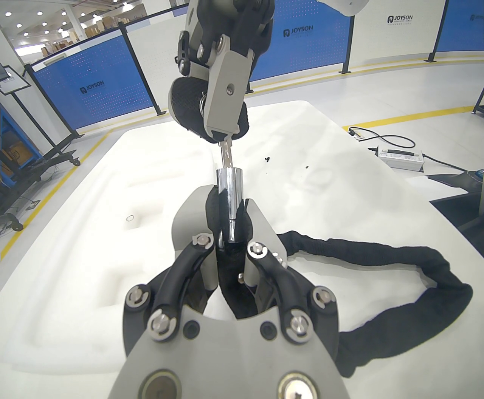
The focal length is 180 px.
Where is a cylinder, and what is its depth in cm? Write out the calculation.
Pixel: (229, 178)
Endpoints: (229, 167), (232, 243)
Apparent size = √((232 − 229)² + (243 − 167)²) = 76 px
True size ≈ 5.0 cm
Distance = focal length × true size ÷ apparent size = 180 × 5.0 ÷ 76 = 11.8 cm
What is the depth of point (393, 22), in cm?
216.4
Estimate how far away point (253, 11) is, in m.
0.090
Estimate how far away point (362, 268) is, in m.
0.173
